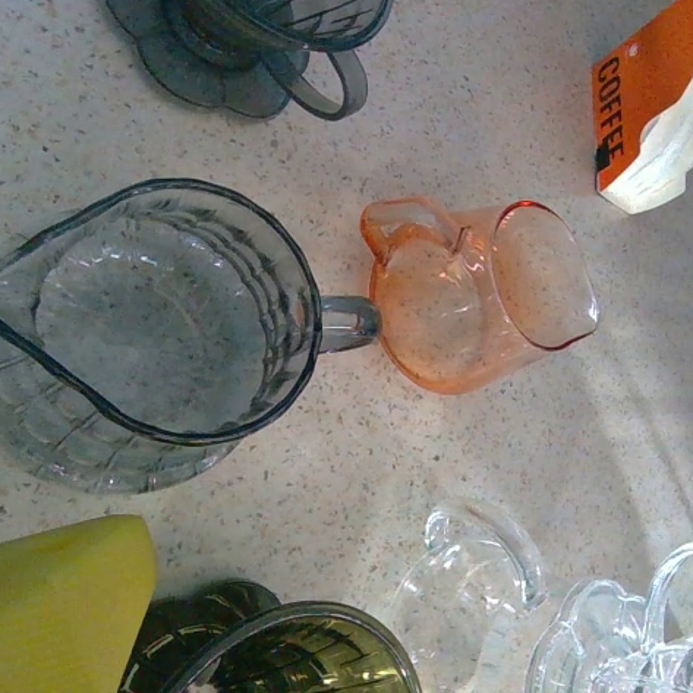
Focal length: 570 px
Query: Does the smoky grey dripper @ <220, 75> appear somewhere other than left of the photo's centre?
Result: no
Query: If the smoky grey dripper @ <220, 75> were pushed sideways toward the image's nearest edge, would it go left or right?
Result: left
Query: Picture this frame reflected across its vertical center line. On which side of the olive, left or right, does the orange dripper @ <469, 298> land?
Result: left
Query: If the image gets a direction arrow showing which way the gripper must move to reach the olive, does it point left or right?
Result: left
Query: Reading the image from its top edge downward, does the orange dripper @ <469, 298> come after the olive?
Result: no
